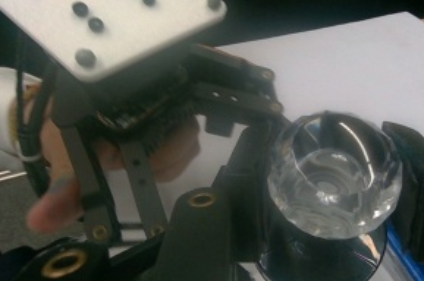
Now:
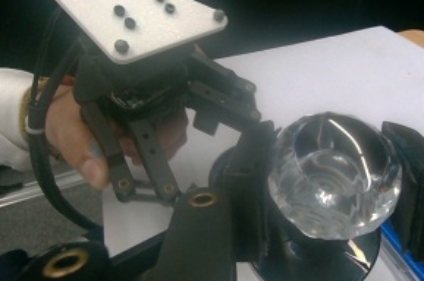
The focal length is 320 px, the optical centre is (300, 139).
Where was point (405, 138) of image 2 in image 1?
on the gripper
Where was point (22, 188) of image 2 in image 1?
hidden
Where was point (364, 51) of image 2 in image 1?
[387, 42]
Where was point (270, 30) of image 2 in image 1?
[287, 6]
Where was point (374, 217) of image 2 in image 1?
moved
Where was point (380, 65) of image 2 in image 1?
[404, 58]
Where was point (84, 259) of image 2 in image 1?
on the gripper
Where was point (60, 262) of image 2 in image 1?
on the gripper
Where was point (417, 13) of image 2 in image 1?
out of view
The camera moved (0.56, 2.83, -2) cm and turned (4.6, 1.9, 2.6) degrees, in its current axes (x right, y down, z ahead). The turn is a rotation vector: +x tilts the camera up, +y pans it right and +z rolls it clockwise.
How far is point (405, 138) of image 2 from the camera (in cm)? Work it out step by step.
Same point in image 1: it moves with the camera, so can't triangulate
Depth: about 9.6 cm
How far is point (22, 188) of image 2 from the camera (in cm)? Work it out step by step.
Same point in image 1: hidden, so can't triangulate
Depth: about 112.8 cm
